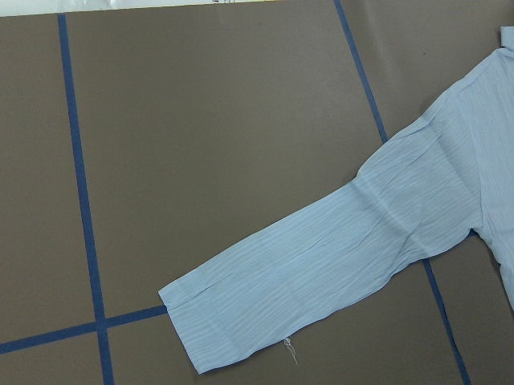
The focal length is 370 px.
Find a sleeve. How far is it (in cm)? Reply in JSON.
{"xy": [409, 206], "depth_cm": 50.4}
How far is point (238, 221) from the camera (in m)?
0.455
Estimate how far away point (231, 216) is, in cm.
45.5
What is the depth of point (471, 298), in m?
0.485
